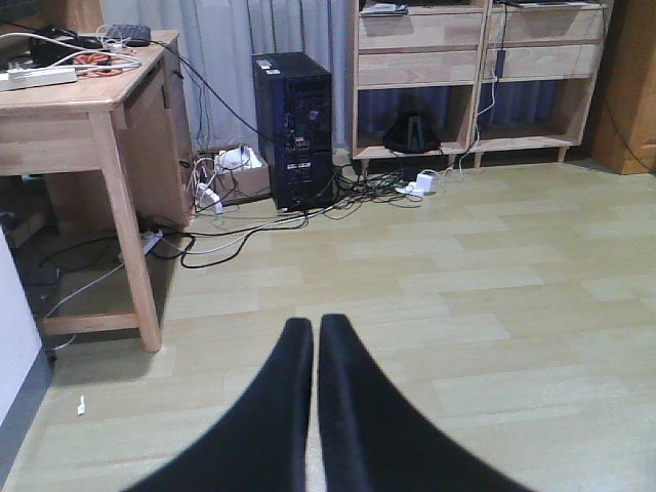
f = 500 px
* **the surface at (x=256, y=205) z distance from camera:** 231.1 centimeters.
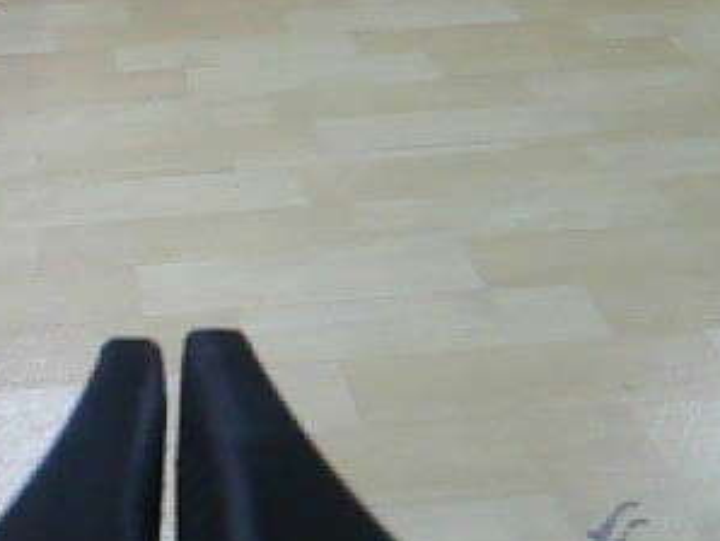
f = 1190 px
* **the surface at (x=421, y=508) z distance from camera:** 137.1 centimeters.
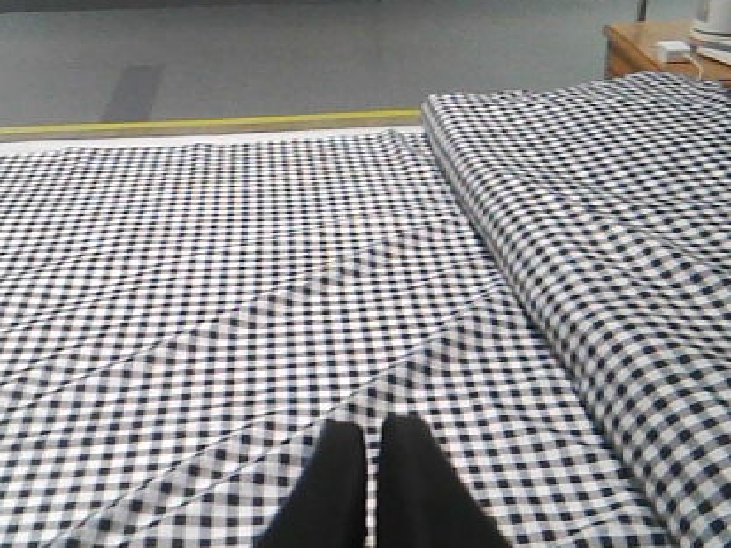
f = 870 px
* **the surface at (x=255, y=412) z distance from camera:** 84.1 centimeters.
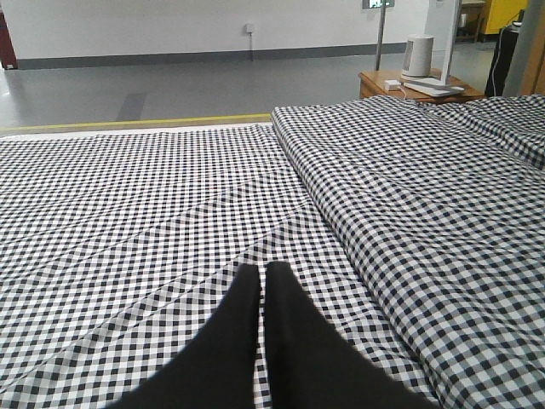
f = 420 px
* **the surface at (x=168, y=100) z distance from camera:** 347.1 centimeters.
